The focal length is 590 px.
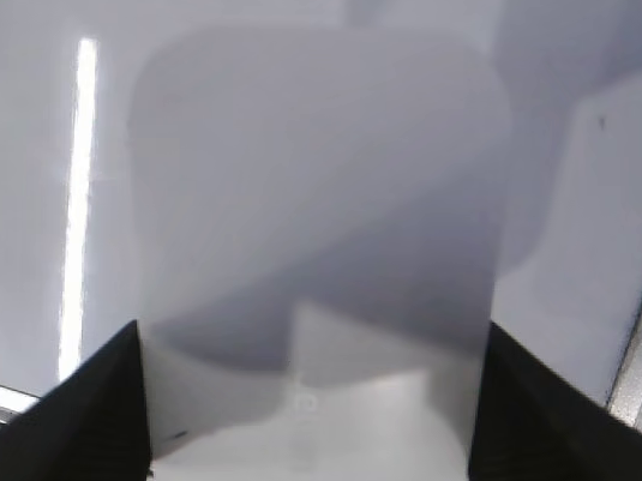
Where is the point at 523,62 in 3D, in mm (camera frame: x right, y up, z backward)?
(62, 55, -182)

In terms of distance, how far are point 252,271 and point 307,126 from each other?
26 mm

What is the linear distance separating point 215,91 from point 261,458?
66 millimetres

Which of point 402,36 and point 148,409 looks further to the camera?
point 402,36

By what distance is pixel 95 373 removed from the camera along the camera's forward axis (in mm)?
94

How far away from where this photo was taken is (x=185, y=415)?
0.107 metres

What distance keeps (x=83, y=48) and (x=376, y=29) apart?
0.351ft

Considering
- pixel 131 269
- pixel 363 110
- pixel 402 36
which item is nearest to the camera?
pixel 363 110

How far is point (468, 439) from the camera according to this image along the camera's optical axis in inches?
4.35

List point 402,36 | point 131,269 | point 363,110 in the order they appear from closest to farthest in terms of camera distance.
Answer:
1. point 363,110
2. point 402,36
3. point 131,269

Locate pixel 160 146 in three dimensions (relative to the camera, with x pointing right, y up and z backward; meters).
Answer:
(-0.026, 0.015, -0.093)

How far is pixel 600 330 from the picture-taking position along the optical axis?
19.8 cm

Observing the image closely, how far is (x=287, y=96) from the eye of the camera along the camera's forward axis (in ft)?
0.299

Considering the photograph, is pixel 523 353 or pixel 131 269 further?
pixel 131 269

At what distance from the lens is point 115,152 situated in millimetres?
221

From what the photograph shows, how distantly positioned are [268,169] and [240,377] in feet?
0.122

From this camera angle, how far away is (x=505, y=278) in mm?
201

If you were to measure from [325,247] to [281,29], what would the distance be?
0.125 meters

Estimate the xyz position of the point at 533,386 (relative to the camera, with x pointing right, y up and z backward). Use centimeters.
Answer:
(3.2, -2.2, -9.0)

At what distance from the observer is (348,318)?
0.100m

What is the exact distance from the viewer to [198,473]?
11.1cm

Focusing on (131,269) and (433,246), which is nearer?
(433,246)

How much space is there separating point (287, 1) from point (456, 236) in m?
0.131
